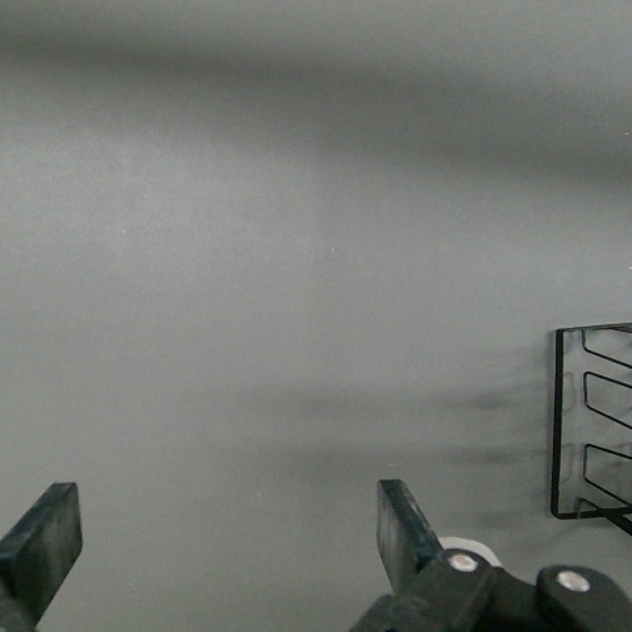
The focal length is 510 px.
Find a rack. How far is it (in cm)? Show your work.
Pixel: (614, 450)
Edges: (614, 324), (614, 523)
Size in pixels = 523 - 324 = 199 px
Actual size ≈ 23.2 cm
Depth = focal length · actual size / size in pixels = 510 · 23.2 / 199 = 59.5 cm
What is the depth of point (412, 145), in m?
0.557
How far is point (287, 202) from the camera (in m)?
0.557
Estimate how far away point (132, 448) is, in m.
0.577
